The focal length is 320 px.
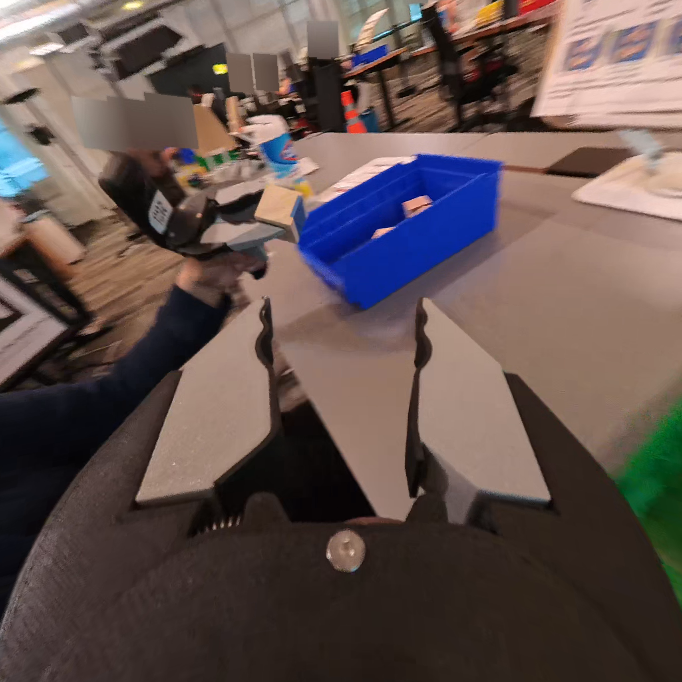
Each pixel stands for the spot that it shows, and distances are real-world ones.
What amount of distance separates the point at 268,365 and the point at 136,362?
16.82 inches

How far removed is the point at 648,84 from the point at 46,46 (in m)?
7.46

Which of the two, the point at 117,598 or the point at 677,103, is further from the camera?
the point at 677,103

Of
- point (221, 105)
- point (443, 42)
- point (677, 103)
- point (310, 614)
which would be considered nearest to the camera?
point (310, 614)

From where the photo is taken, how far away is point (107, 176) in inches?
11.96

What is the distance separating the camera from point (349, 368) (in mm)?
415

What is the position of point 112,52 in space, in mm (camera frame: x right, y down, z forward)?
(-878, -1104, 1201)

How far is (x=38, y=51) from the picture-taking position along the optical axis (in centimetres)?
455.1

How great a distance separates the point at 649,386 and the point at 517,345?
0.11 metres

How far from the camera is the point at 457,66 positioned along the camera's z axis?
7.714 feet

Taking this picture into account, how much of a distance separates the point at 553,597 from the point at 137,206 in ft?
1.36

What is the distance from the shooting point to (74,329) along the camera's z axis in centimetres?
75.3

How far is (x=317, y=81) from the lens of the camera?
2248 mm

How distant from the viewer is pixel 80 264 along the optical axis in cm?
483.9

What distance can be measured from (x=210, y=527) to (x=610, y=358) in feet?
1.22

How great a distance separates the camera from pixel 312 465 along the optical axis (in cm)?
54.3

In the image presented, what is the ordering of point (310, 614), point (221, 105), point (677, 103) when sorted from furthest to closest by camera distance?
point (221, 105) > point (677, 103) > point (310, 614)

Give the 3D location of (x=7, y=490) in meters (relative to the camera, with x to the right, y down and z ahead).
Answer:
(-0.336, 0.150, 0.334)

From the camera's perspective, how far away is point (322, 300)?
1.799 feet

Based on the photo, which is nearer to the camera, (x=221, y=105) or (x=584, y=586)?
(x=584, y=586)

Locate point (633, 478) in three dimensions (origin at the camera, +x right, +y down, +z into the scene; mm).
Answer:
(145, 68, 161)
